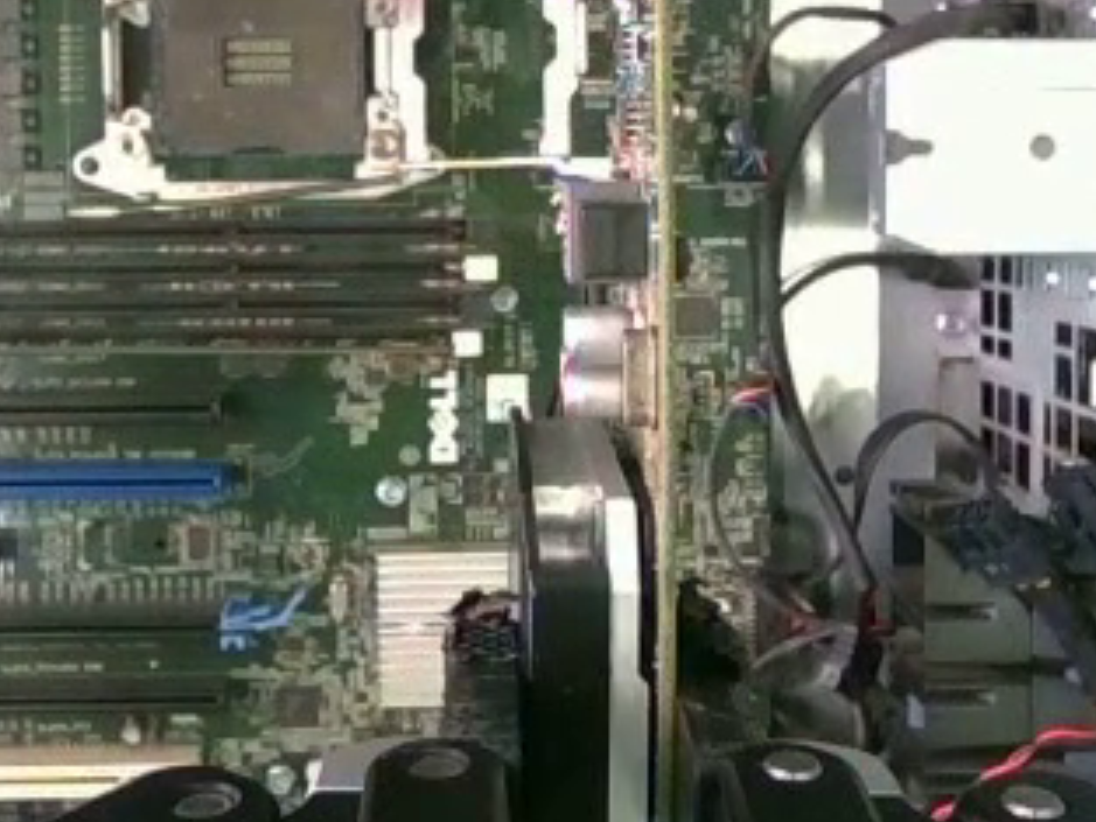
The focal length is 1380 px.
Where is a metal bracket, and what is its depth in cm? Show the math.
Position in the image: (1034, 145)
Edges: (1071, 40), (1071, 253)
Apparent span = 253 - 40 = 213 px
Real span ≈ 4.8 cm
Depth = focal length * real span / apparent span = 1380 * 4.8 / 213 = 31.1 cm
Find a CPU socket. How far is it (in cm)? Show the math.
Position in the image: (257, 61)
Edges: (99, 62), (411, 62)
Apparent span = 411 - 99 = 312 px
Real span ≈ 8.6 cm
Depth = focal length * real span / apparent span = 1380 * 8.6 / 312 = 38.0 cm
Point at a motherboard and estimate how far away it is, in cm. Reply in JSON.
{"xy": [176, 197], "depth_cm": 38.3}
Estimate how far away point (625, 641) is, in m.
0.13
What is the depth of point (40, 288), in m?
0.38
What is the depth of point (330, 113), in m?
0.38
